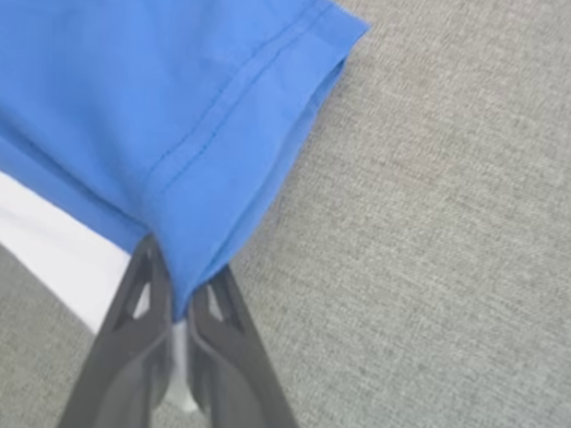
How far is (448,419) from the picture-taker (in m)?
0.153

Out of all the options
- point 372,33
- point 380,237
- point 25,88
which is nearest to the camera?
point 25,88

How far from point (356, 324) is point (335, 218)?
0.032m

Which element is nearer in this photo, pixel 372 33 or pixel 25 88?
pixel 25 88

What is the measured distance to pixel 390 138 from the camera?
0.595ft

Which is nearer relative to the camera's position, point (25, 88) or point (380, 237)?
point (25, 88)

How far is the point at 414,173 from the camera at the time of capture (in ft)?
0.580

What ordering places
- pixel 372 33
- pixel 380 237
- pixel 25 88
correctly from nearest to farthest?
pixel 25 88
pixel 380 237
pixel 372 33

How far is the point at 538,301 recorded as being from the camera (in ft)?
0.540

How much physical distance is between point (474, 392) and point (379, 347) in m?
0.025

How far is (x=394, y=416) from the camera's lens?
6.00 inches

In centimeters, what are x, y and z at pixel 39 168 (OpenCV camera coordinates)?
(-6.6, -1.2, 13.7)

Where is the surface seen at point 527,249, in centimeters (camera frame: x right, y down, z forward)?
(6.6, 1.0, 17.0)

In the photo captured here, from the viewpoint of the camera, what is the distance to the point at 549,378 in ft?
0.519

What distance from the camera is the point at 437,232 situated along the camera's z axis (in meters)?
0.170

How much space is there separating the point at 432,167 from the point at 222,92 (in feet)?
0.224

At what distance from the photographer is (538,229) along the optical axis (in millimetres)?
172

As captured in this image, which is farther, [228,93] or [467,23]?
[467,23]

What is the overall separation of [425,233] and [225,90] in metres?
0.071

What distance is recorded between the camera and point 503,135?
0.599 ft

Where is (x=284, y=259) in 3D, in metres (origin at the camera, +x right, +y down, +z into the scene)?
(-0.001, 0.013, 0.166)

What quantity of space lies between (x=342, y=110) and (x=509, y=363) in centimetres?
8.7
